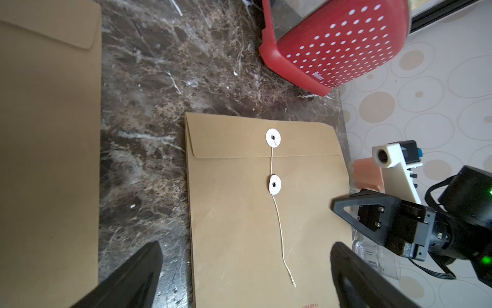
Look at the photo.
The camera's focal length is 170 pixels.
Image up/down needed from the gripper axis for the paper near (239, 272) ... down
